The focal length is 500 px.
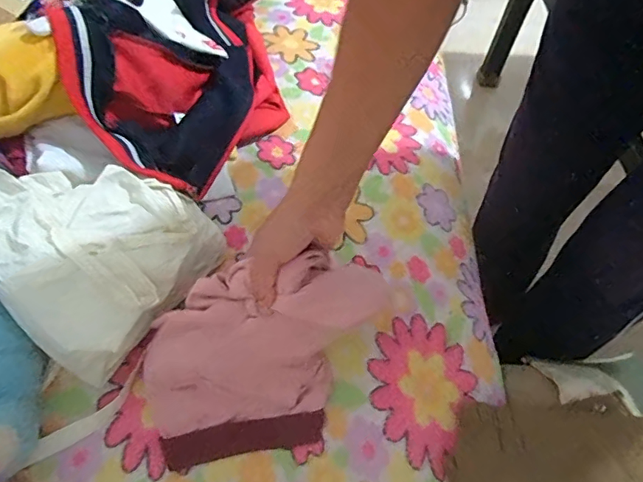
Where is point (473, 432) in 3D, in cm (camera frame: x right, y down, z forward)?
(14.9, 18.9, 49.1)

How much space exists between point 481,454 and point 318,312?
21.1cm

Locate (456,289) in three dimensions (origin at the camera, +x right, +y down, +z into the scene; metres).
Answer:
(0.162, 0.058, 0.597)

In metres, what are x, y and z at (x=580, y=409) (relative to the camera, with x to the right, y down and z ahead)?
(0.265, 0.173, 0.511)

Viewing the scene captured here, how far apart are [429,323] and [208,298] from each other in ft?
0.818

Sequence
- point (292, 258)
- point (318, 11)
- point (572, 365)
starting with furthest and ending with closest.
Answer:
point (318, 11)
point (572, 365)
point (292, 258)

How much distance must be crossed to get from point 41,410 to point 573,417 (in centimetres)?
51.9

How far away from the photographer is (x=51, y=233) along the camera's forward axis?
18.77 inches

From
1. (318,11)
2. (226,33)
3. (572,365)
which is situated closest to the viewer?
(572,365)

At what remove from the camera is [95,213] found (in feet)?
1.594

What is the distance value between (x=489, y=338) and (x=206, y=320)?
12.74 inches

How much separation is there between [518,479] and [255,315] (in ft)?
0.928

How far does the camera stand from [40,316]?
0.447 m

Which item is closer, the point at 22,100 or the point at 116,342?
the point at 116,342

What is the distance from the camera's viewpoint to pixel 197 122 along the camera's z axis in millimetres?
641

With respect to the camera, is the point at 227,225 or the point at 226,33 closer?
the point at 227,225

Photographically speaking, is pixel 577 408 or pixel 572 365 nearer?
pixel 577 408

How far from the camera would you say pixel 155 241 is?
491 mm

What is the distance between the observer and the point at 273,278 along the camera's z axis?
43.6cm

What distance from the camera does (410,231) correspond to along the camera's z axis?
63.9 cm

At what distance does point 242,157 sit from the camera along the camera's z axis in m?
0.687

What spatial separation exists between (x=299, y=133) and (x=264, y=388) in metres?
0.372

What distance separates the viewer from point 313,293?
0.443m
